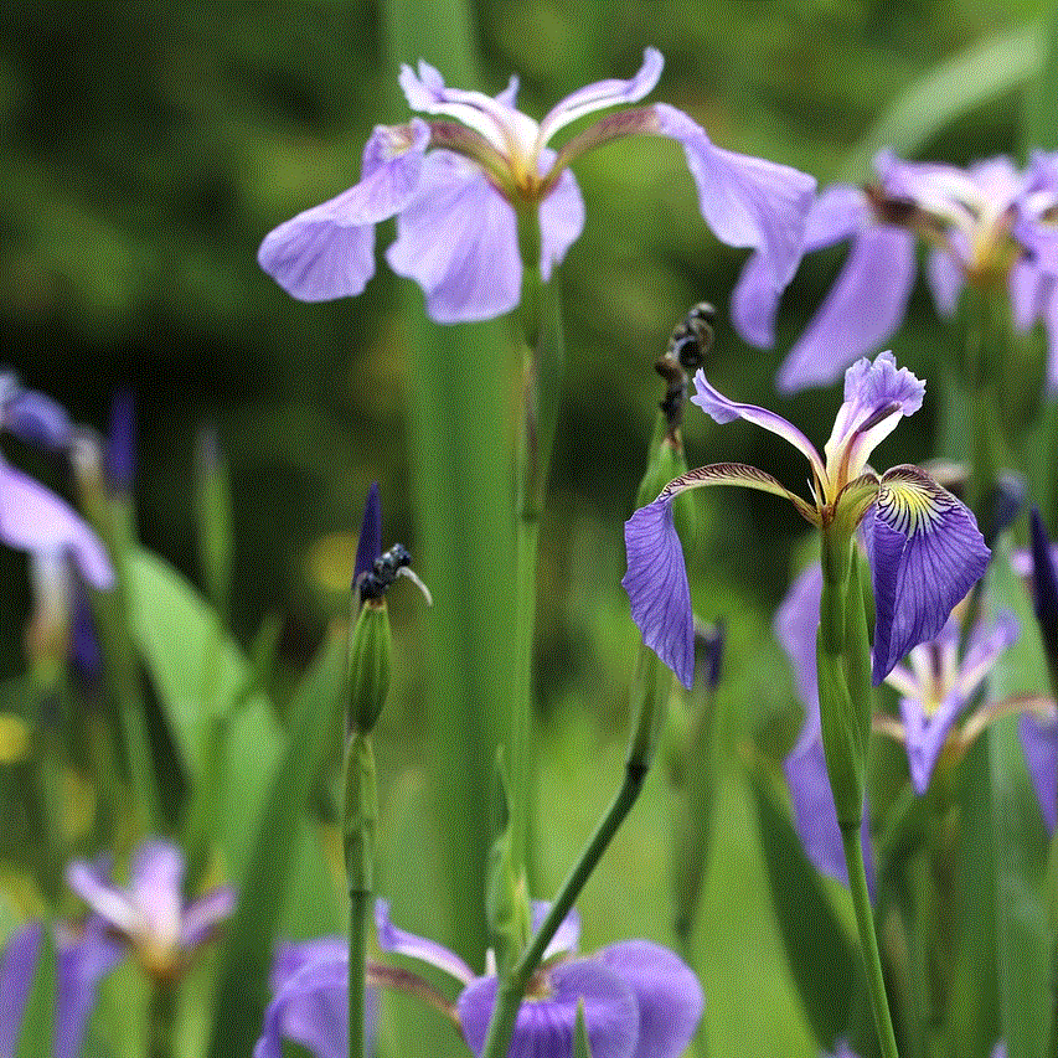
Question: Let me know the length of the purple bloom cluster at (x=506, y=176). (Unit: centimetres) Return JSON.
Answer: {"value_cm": 10.3}

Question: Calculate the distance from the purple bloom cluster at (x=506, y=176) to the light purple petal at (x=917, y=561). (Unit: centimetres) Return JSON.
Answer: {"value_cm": 11.8}

